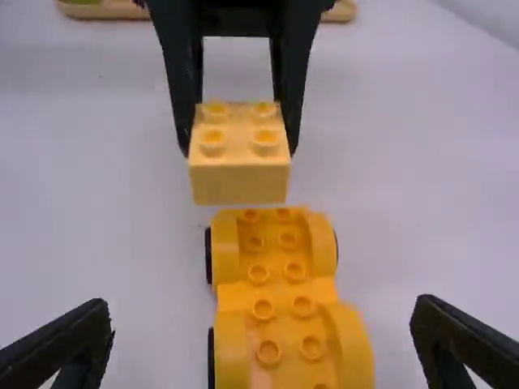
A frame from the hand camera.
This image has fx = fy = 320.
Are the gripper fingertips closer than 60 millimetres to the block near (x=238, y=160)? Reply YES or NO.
YES

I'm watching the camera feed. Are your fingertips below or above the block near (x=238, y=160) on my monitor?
below

